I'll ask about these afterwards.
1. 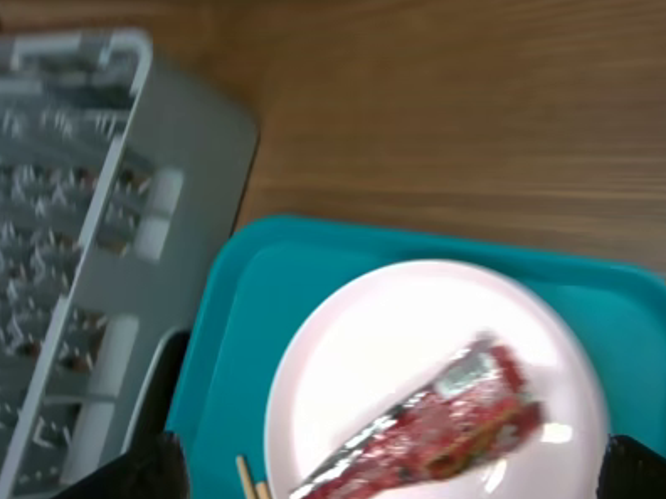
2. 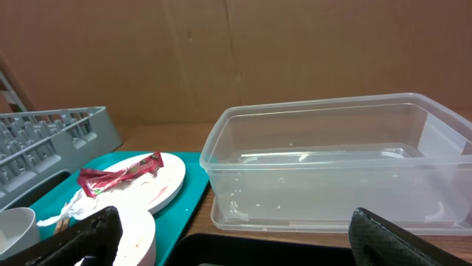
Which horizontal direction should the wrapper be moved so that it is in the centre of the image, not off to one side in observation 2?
right
